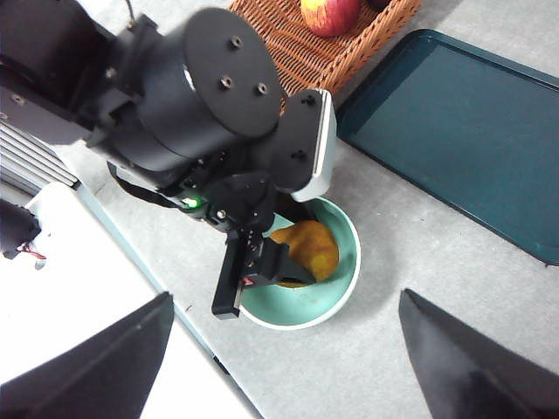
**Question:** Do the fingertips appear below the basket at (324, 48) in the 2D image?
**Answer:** Yes.

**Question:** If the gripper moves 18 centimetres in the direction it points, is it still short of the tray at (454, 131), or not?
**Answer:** Yes

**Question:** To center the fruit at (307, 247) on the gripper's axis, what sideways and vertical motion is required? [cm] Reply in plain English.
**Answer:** In the gripper's own frame, pointing the fingers straight at the fruit at (307, 247) calls for a shift of 1.6 centimetres to the right and 7.3 centimetres down.

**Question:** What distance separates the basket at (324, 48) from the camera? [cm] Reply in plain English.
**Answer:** Judging by eye, the basket at (324, 48) is 48.5 centimetres from the camera.

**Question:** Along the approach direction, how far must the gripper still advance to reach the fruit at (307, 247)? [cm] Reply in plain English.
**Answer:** Counting only the direction the gripper points, the fruit at (307, 247) is ahead of the jaw tips by 18.2 centimetres.

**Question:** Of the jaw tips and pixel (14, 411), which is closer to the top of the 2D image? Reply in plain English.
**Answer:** The jaw tips are nearer the top of the 2D image than pixel (14, 411).

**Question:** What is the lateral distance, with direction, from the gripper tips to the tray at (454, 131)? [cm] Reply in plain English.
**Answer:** Centering the tool tip on the tray at (454, 131) calls for a sideways translation of 16.7 centimetres to the right.

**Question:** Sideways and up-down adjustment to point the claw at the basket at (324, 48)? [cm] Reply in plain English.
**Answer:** Aligning the claw with the basket at (324, 48) in the gripper frame takes 4.7 centimetres to the right and 8.0 centimetres up.

